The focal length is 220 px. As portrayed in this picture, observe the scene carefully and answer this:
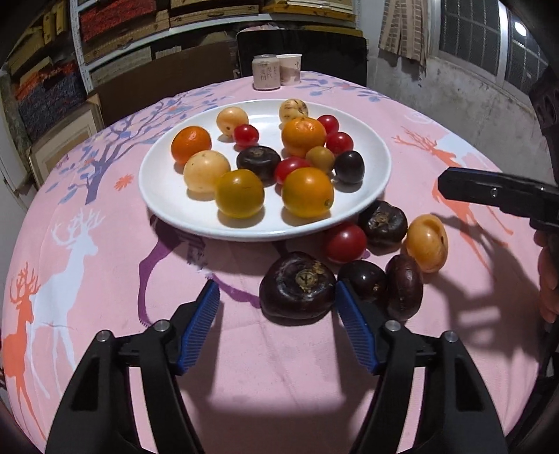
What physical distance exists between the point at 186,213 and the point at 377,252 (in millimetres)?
156

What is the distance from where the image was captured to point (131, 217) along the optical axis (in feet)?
0.610

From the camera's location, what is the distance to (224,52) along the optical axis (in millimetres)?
922

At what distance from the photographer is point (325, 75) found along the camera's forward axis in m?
0.511

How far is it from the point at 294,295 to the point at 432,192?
0.198m

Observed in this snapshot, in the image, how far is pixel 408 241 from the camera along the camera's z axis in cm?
13.8

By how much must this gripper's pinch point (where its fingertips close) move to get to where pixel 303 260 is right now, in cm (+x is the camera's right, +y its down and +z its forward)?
(1.7, -1.7, -0.3)

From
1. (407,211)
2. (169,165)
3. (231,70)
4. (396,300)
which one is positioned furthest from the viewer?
(231,70)

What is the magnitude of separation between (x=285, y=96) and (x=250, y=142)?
0.858 feet

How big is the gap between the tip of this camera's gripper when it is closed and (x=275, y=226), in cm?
4.9

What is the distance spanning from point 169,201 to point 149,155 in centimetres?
7.5

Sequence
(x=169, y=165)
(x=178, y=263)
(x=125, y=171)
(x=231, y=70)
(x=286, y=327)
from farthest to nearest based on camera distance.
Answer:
(x=231, y=70) > (x=125, y=171) > (x=169, y=165) > (x=178, y=263) > (x=286, y=327)

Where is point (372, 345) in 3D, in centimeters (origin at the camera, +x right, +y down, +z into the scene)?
(3.5, 4.2, 6.5)

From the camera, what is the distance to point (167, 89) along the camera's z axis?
934mm

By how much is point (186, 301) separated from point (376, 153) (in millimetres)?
217

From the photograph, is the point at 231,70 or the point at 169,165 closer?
the point at 169,165

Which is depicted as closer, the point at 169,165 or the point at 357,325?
the point at 357,325

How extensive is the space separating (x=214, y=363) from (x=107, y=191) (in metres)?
0.257

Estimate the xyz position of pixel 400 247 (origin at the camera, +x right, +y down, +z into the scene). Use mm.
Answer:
(101, 14, 153)

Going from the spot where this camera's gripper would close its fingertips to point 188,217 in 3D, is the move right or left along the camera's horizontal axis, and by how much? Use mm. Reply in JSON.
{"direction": "left", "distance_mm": 68}

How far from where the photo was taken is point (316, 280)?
0.392 ft

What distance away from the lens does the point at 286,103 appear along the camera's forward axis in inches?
9.54

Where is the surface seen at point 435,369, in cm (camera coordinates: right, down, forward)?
(6.2, 5.4, 5.2)

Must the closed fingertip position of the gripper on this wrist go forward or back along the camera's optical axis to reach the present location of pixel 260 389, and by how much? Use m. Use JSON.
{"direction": "back", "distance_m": 0.033}

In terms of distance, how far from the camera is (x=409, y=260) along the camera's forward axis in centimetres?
10.8

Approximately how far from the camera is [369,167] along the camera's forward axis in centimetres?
19.3

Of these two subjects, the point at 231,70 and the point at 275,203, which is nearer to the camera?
the point at 275,203
